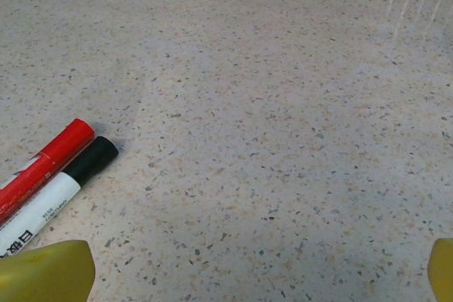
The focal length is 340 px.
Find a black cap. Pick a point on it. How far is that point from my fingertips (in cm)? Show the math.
Where the fingertips would meet: pixel (259, 257), depth ~ 9.3 cm
Black cap: pixel (100, 151), depth ~ 20.4 cm
Forward = object depth - fingertip depth = 20.4 - 9.3 = 11.1 cm
Right of the fingertips ~ -9.4 cm
Down from the fingertips ~ -2.2 cm
Distance = sqrt(forward**2 + right**2 + down**2) = sqrt(11.1**2 + (-9.4)**2 + (-2.2)**2) = 14.7 cm
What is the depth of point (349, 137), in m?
0.226
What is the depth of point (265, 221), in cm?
18.6
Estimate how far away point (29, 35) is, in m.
0.314
